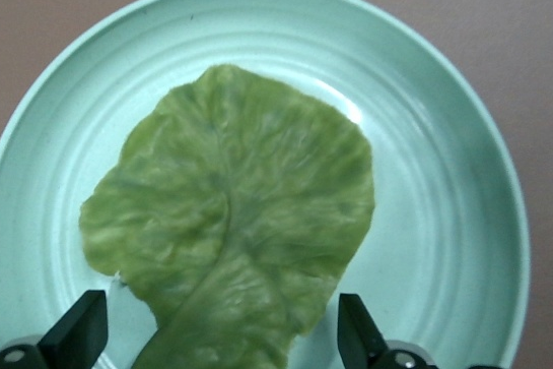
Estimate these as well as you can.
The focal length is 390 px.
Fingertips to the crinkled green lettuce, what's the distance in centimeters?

4.2

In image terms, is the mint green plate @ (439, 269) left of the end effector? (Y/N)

N.

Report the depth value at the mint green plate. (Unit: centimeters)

15.8

